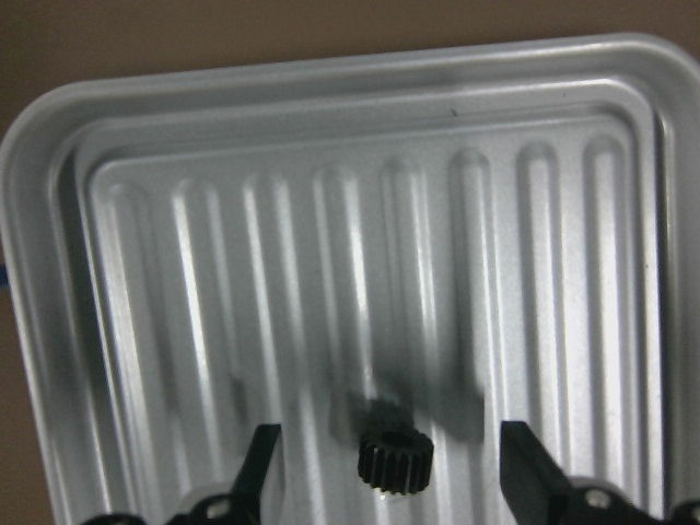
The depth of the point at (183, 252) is 6.0 inches.
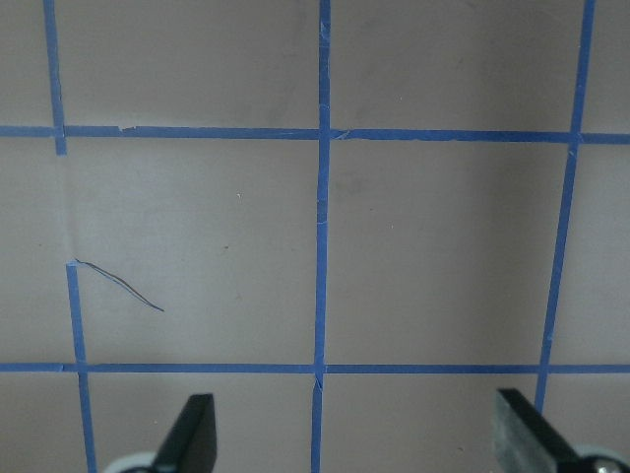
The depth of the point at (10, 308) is 18.1 inches.
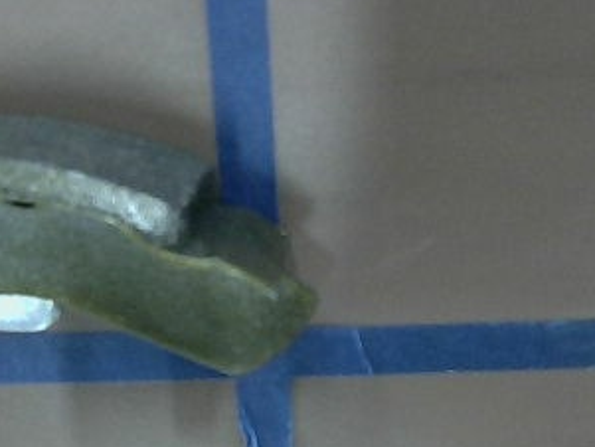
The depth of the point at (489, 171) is 6.3 inches.
